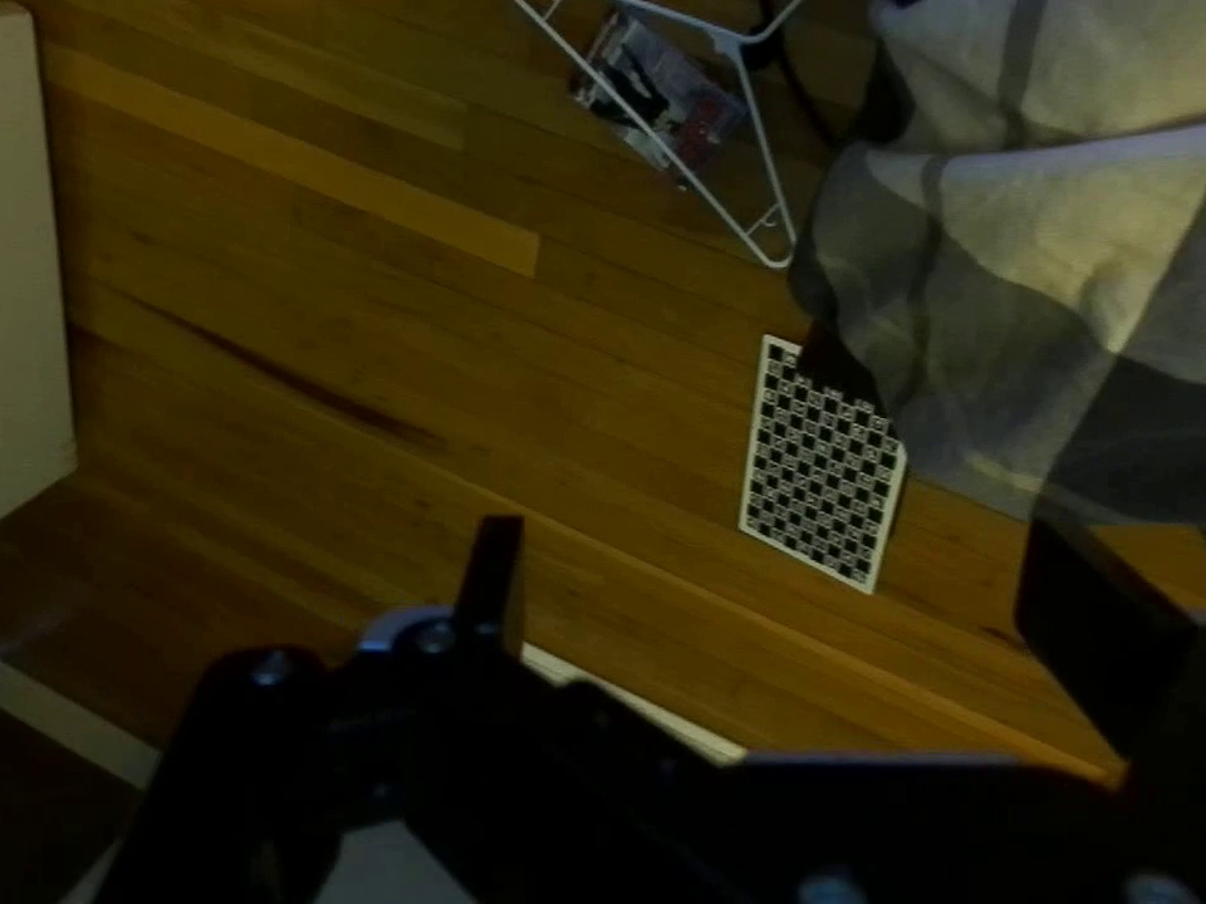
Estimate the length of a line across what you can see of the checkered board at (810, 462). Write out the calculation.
Actual span ≈ 19.4 cm
Edges: (748, 448), (899, 482)
Span in pixels = √((899 − 748)² + (482 − 448)²) = 155 px
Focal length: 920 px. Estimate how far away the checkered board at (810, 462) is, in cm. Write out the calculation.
Distance from the camera = focal length × actual span ÷ span in pixels = 920 × 19.4 ÷ 155 = 115.1 cm
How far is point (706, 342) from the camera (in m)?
1.136
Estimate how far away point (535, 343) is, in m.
1.246
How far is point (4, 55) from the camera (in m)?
1.259
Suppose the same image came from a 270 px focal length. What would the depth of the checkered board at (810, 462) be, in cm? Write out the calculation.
Distance from the camera = focal length × actual span ÷ span in pixels = 270 × 19.4 ÷ 155 = 33.8 cm
